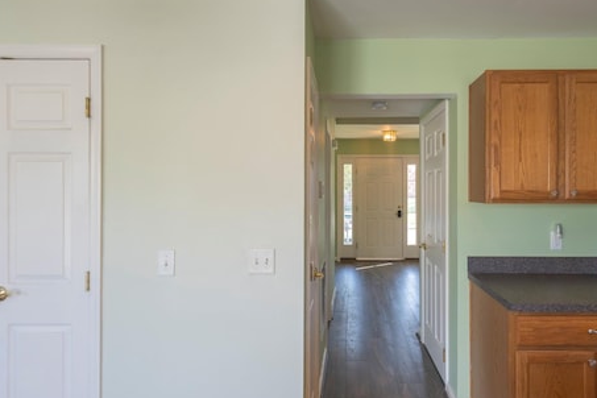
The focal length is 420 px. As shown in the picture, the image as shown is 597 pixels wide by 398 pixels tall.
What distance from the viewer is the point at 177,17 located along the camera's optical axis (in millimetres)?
1945

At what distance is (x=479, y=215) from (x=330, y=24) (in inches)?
58.4

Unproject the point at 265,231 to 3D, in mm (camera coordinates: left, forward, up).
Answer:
(142, 1895, -146)

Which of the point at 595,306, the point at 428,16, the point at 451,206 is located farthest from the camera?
the point at 451,206

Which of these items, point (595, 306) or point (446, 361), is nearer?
point (595, 306)

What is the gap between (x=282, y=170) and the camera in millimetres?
1886

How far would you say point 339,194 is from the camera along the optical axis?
829cm

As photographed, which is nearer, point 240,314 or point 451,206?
point 240,314

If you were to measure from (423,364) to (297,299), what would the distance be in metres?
2.01

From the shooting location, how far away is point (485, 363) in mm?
2248

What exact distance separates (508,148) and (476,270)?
2.69 ft

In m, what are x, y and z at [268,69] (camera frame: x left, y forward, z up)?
(0.13, 1.90, 0.58)

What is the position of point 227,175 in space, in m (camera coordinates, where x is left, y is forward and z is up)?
(0.31, 1.91, 0.10)

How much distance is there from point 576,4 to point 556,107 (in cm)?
52

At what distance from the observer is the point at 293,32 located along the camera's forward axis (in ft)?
6.23

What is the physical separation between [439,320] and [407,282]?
342 centimetres

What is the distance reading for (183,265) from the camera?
6.33 feet

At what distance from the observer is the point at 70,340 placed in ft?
6.45

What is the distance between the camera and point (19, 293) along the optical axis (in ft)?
6.51

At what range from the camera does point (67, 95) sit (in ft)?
6.48

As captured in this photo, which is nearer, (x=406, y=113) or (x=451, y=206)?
(x=451, y=206)

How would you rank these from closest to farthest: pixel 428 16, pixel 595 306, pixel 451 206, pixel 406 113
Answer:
1. pixel 595 306
2. pixel 428 16
3. pixel 451 206
4. pixel 406 113

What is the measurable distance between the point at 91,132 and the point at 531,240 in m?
2.52
